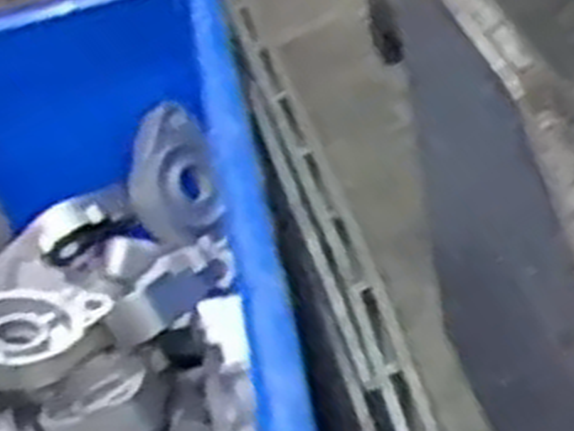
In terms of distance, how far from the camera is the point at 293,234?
529 millimetres

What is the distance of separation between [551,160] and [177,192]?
38.4cm

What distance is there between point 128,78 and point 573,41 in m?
0.30

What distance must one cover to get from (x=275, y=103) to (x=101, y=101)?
0.23m

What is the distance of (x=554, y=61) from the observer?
60.6 cm

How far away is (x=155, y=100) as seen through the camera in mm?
806

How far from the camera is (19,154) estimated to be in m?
0.83

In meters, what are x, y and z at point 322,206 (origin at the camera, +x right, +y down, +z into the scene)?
(0.015, -0.004, 0.533)

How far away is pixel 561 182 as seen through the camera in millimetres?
411

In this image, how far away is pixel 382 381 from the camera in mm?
436

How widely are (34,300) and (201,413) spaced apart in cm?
11.4

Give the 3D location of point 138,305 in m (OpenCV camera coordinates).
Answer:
(-0.073, 0.045, 0.637)

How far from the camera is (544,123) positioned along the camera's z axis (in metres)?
0.42

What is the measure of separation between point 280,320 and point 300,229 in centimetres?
5.7

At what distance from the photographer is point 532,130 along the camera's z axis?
41.9cm

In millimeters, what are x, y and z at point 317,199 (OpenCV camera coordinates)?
(13, -7, 537)

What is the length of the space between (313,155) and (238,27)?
142 millimetres

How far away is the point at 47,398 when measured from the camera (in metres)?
0.68
